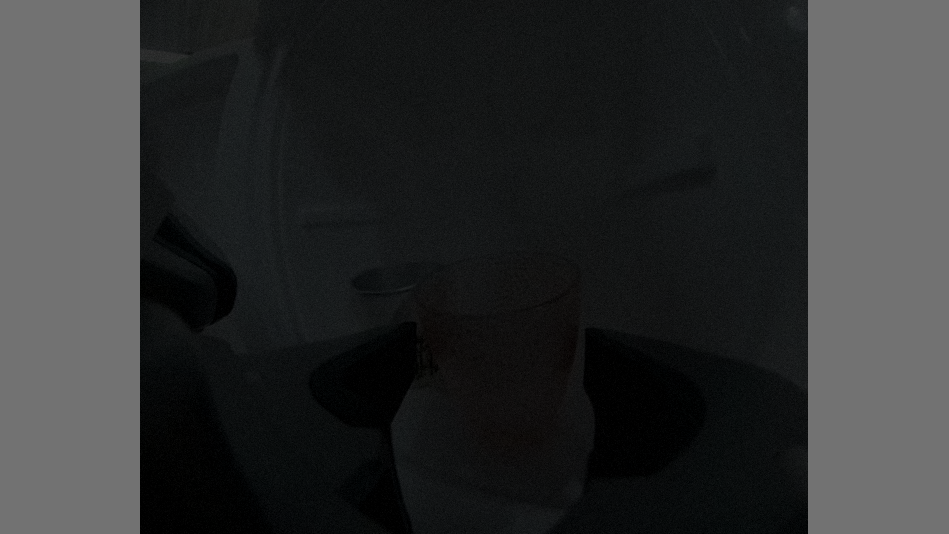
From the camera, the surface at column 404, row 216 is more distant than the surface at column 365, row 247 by 3.8 centimetres.
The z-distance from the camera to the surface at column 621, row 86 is 10.6 centimetres.
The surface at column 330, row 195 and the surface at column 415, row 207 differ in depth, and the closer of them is the surface at column 330, row 195.
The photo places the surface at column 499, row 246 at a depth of 21.2 centimetres.
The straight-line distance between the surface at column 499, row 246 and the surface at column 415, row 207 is 11.1 centimetres.
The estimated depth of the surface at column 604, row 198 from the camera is 14.9 centimetres.
